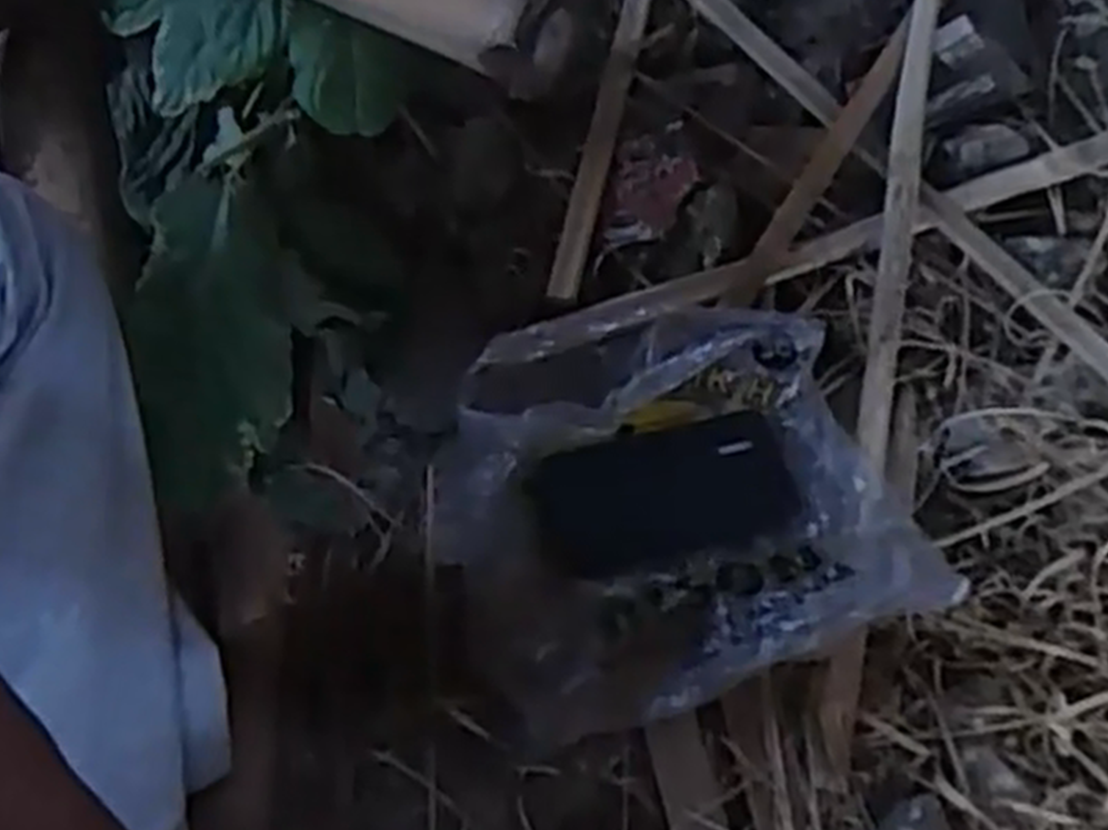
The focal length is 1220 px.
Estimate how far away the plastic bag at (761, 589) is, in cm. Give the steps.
Opposite edges: (475, 667), (898, 504)
Actual span ≈ 28.8 cm
Span in the image = √((898 - 475)² + (667 - 504)²) = 453 px
Distance = focal length · actual span / span in the image = 1220 · 28.8 / 453 = 77.6 cm
